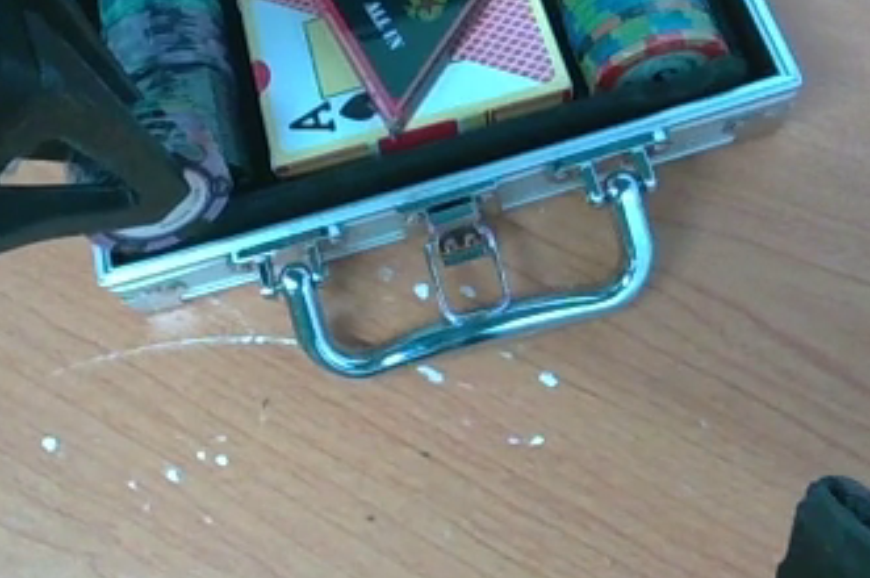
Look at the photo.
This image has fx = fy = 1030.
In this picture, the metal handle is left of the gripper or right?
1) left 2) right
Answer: 2
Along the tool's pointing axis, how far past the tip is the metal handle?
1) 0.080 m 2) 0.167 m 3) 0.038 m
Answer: 2
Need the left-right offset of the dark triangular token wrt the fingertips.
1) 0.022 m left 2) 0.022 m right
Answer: 2
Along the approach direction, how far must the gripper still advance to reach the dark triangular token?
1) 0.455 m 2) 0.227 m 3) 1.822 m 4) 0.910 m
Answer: 2
